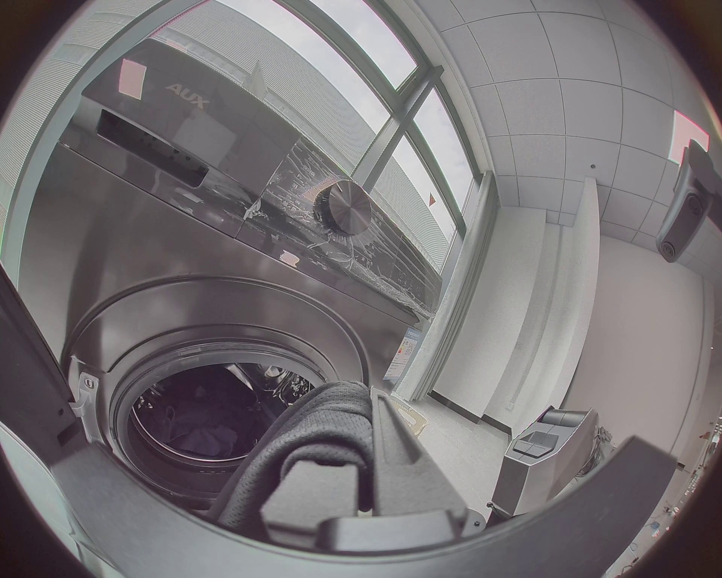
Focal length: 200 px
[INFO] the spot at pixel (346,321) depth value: 25.0 centimetres
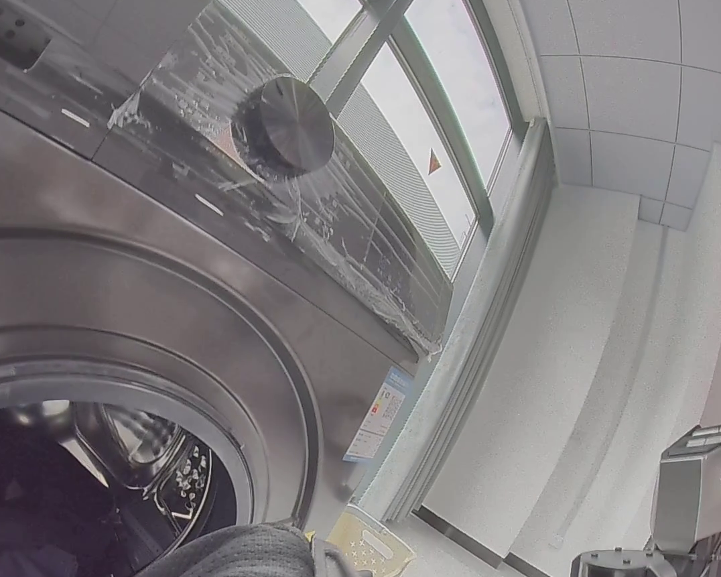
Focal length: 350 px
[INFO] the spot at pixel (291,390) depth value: 26.0 centimetres
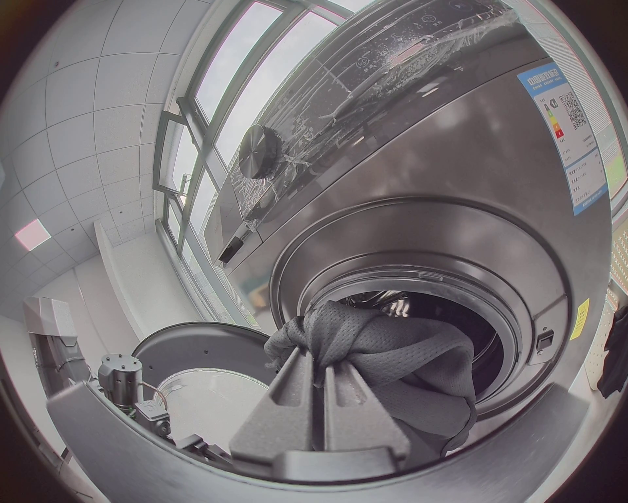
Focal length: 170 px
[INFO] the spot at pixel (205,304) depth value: 289.6 centimetres
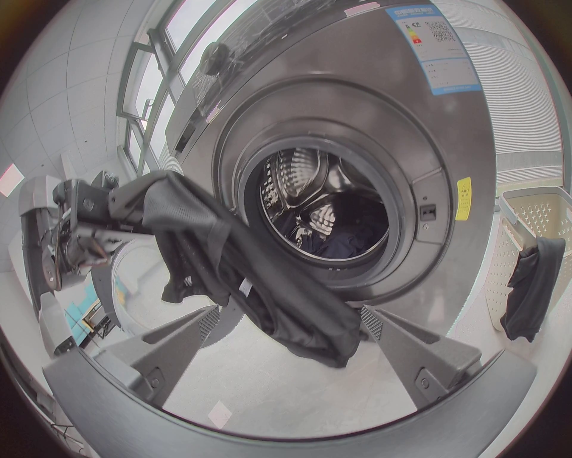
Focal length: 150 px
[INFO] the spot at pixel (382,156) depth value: 15.6 centimetres
